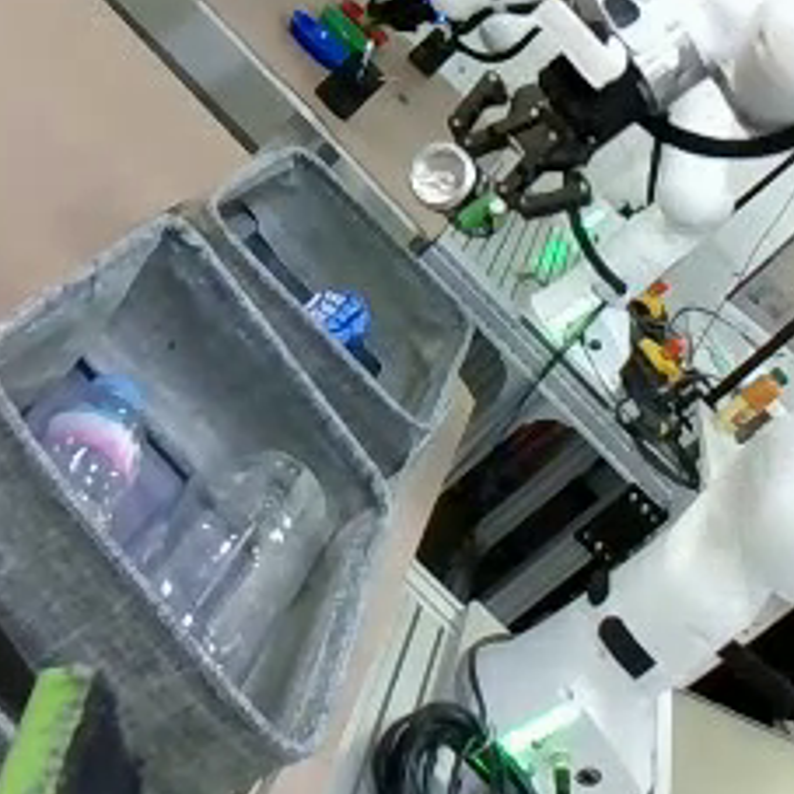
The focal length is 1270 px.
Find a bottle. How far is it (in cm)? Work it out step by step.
Location: (92, 435)
Endpoints: (72, 402), (134, 473)
Size in the image = √((134 − 72)² + (473 − 402)²) = 94 px
Real size ≈ 5.2 cm
Distance from the camera = focal length × real size ÷ size in the image = 1270 × 5.2 ÷ 94 = 70.3 cm
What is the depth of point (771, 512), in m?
0.924
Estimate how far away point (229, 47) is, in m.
2.095
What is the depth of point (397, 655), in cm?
106.6
